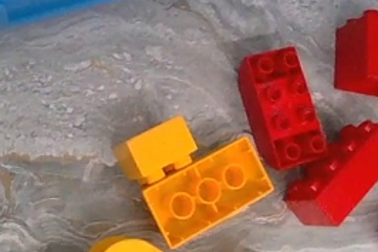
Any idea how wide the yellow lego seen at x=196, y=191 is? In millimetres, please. roughly 32 mm
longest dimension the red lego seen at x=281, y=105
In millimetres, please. About 65 mm.
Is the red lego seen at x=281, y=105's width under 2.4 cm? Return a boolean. False
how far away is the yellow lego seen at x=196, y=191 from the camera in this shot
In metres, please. Somewhere near 0.279 m.
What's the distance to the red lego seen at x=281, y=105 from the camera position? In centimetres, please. Somewhere near 30.4 cm.
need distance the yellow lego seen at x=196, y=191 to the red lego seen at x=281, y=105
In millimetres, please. They're about 69 mm apart.
